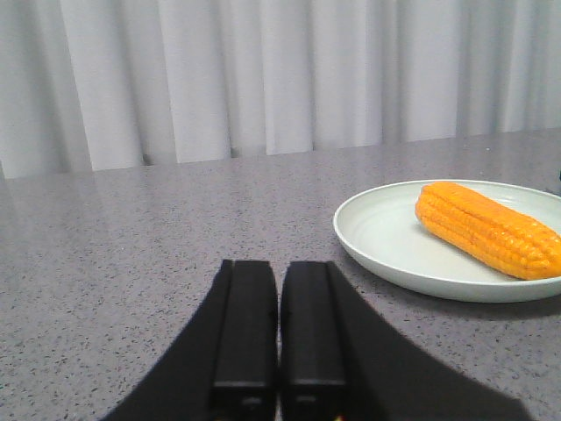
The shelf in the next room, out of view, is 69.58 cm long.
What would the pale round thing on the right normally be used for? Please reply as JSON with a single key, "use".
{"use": "holding or serving food"}
Tell me the distance from the viewpoint to the surface at [380, 373]. Answer in centimeters.
approx. 6.8 cm
depth of the worktop at pixel [132, 246]
Answer in centimeters.
approx. 40.7 cm
How much more depth does the surface at [529, 251] have than the surface at [216, 289]? Answer in centimeters.
approx. 18.0 cm
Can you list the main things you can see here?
Pale dish, yellow-orange corn-like item, speckled grey surface, white ridged backdrop, black gripper
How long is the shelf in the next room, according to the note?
69.58 cm long
Range to the surface at [255, 93]? Answer in centimeters.
approx. 68.1 cm
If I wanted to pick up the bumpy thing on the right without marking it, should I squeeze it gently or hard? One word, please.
Gently
